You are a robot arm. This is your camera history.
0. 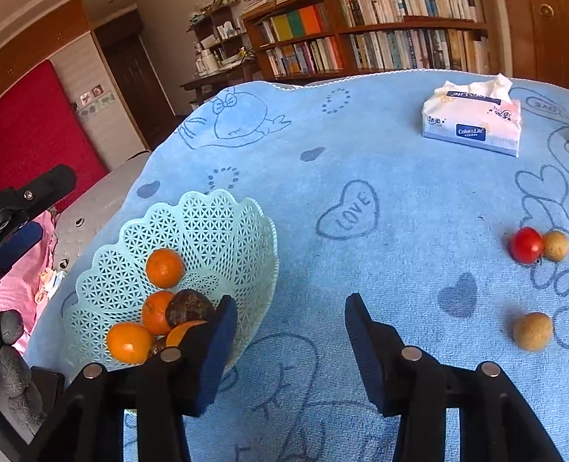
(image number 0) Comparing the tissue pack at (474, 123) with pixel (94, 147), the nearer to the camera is the tissue pack at (474, 123).
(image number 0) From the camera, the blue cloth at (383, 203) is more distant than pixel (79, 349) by 3 inches.
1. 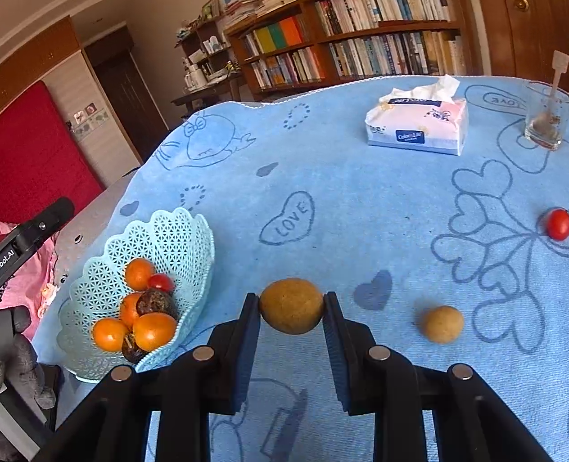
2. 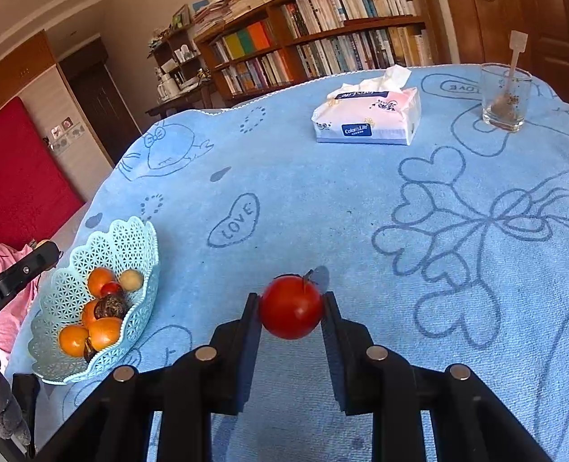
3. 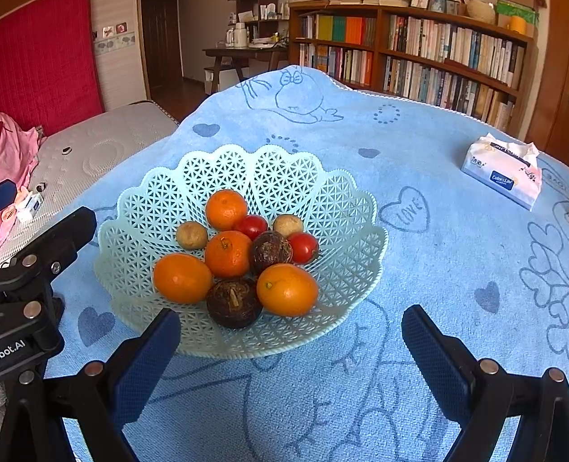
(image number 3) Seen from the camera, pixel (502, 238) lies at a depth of 10 inches.
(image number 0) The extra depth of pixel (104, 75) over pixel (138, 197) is 88 inches.
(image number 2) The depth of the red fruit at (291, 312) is 4 inches.
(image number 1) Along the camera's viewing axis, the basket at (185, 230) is 12 inches out.
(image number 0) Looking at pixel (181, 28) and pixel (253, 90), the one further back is pixel (181, 28).
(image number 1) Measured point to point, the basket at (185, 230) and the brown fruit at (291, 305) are 9 inches apart.
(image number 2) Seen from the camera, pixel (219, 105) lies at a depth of 82 inches.
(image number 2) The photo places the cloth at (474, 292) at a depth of 6 inches.
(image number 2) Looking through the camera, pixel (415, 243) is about 8 inches away.
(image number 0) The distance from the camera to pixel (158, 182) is 14 inches.
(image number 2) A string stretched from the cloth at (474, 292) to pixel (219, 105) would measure 91 inches.
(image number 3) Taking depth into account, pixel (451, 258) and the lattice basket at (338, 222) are 5 inches apart.
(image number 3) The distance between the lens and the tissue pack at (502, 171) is 12 inches.
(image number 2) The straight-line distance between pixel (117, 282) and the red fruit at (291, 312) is 10 inches.
